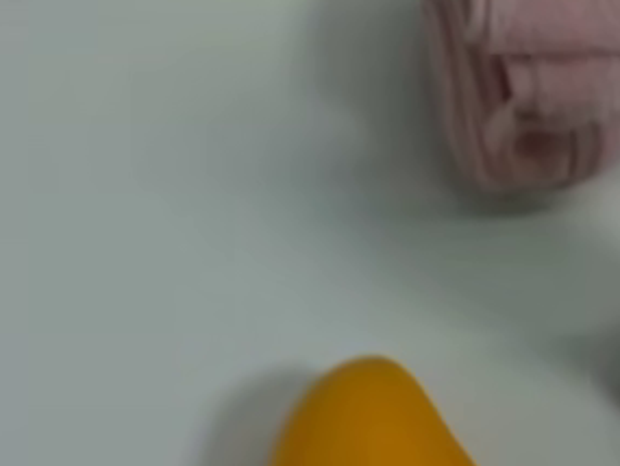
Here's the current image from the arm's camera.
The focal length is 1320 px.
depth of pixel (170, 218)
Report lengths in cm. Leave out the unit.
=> 43.2
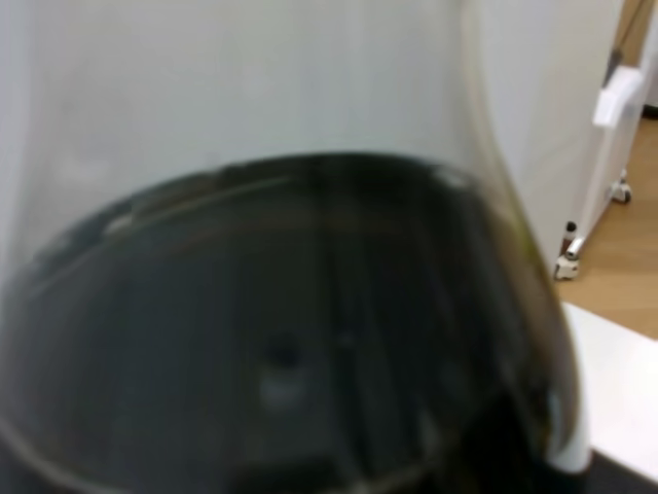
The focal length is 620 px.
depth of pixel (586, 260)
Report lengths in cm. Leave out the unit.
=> 163.2
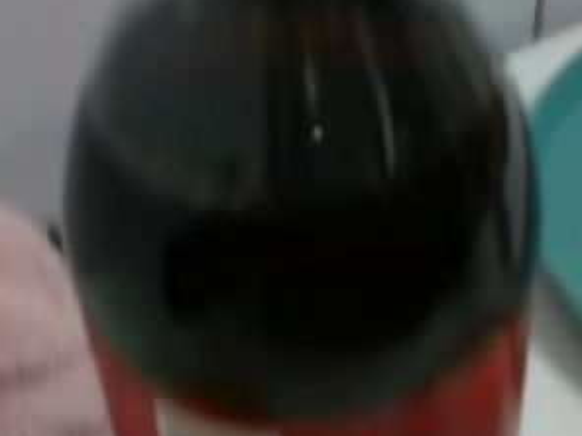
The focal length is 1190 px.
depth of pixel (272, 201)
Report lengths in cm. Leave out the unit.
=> 12.6
